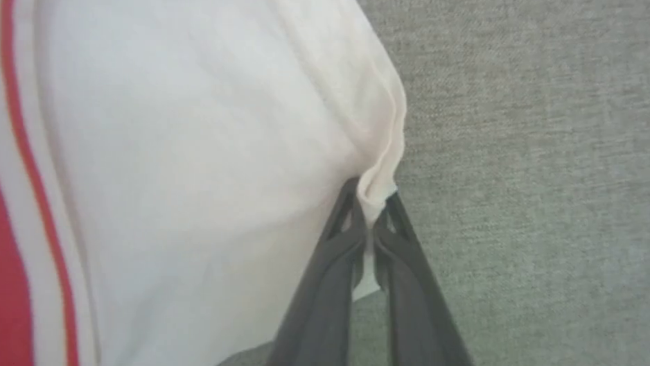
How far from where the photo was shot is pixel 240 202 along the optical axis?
0.098 m

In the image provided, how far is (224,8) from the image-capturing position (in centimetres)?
8.8

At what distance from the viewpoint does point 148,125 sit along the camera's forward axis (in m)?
0.095

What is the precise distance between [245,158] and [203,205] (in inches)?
0.70

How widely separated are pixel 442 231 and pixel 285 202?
0.046 meters

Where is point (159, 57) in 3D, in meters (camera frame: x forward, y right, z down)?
(0.091, -0.044, -0.033)

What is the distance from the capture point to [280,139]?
0.095m

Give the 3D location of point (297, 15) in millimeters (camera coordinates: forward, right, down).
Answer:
(88, -7, -44)

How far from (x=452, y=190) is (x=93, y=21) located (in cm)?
10.8

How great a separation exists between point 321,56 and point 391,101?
0.022 m

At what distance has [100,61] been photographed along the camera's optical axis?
9.2 cm

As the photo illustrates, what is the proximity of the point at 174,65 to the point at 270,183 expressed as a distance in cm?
4.0

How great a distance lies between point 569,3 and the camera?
0.270ft

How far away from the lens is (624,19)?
0.268 feet

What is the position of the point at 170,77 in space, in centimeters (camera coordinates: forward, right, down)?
(9.2, -4.1, -2.8)

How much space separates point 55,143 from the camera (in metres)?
0.096

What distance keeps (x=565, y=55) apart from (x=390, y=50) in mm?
49

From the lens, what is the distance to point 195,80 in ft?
0.303
